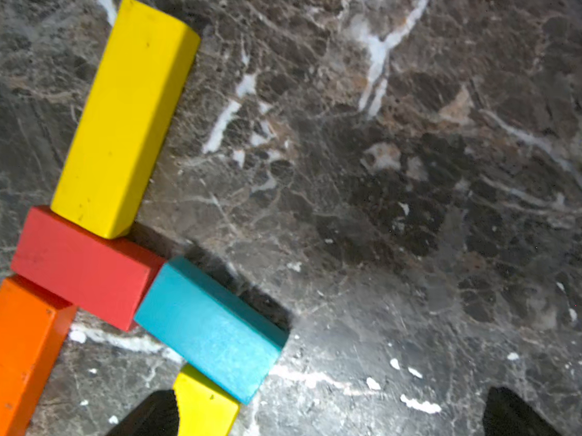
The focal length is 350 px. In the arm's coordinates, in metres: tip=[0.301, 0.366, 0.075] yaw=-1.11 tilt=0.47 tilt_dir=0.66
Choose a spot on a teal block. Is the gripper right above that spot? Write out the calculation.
Teal block: at (191, 313)
Where the gripper would land: (341, 329)
Gap right in the image ≈ -0.061 m
Gap up in the image ≈ 0.009 m
Image right, in the arm's axes = (cos(yaw), sin(yaw)) = (cos(-1.11), sin(-1.11)) = (0.445, -0.896)
Image up, in the arm's axes = (-sin(yaw), cos(yaw)) = (0.896, 0.445)
Move = gap right × image right + gap up × image up = -0.061 × (0.445, -0.896) + 0.009 × (0.896, 0.445) = (-0.019, 0.059) m
New position = tip + move = (0.301, 0.366) + (-0.019, 0.059) = (0.282, 0.425) m
Distance to move = √((-0.019)² + 0.059²) = 0.062 m
Lined up (within 0.02 m)? 0.062 ≥ 0.02, so no
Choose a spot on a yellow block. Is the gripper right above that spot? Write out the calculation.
Yellow block: at (150, 50)
Where the gripper would land: (341, 329)
Gap right in the image ≈ -0.076 m
Gap up in the image ≈ 0.110 m
Image right, in the arm's axes = (cos(yaw), sin(yaw)) = (cos(-1.11), sin(-1.11)) = (0.445, -0.896)
Image up, in the arm's axes = (-sin(yaw), cos(yaw)) = (0.896, 0.445)
Move = gap right × image right + gap up × image up = -0.076 × (0.445, -0.896) + 0.110 × (0.896, 0.445) = (0.065, 0.117) m
New position = tip + move = (0.301, 0.366) + (0.065, 0.117) = (0.366, 0.483) m
Distance to move = √(0.065² + 0.117²) = 0.134 m
Lined up (within 0.02 m)? 0.134 ≥ 0.02, so no
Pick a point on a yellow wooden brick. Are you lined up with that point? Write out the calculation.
Yellow wooden brick: at (208, 408)
Where the gripper would land: (341, 329)
Gap right in the image ≈ -0.055 m
Gap up in the image ≈ -0.028 m
Image right, in the arm's axes = (cos(yaw), sin(yaw)) = (cos(-1.11), sin(-1.11)) = (0.445, -0.896)
Image up, in the arm's axes = (-sin(yaw), cos(yaw)) = (0.896, 0.445)
Move = gap right × image right + gap up × image up = -0.055 × (0.445, -0.896) + (-0.028) × (0.896, 0.445) = (-0.050, 0.037) m
New position = tip + move = (0.301, 0.366) + (-0.050, 0.037) = (0.251, 0.403) m
Distance to move = √((-0.050)² + 0.037²) = 0.062 m
Lined up (within 0.02 m)? 0.062 ≥ 0.02, so no
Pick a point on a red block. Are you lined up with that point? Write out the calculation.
Red block: at (99, 273)
Where the gripper would land: (341, 329)
Gap right in the image ≈ -0.103 m
Gap up in the image ≈ 0.024 m
Image right, in the arm's axes = (cos(yaw), sin(yaw)) = (cos(-1.11), sin(-1.11)) = (0.445, -0.896)
Image up, in the arm's axes = (-sin(yaw), cos(yaw)) = (0.896, 0.445)
Move = gap right × image right + gap up × image up = -0.103 × (0.445, -0.896) + 0.024 × (0.896, 0.445) = (-0.024, 0.103) m
New position = tip + move = (0.301, 0.366) + (-0.024, 0.103) = (0.277, 0.469) m
Distance to move = √((-0.024)² + 0.103²) = 0.106 m
Lined up (within 0.02 m)? 0.106 ≥ 0.02, so no
